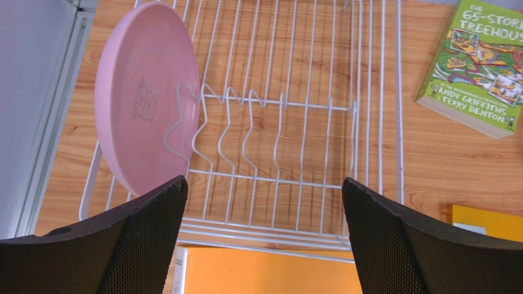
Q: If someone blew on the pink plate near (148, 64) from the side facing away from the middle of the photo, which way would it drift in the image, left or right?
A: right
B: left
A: A
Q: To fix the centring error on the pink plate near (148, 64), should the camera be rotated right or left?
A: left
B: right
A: A
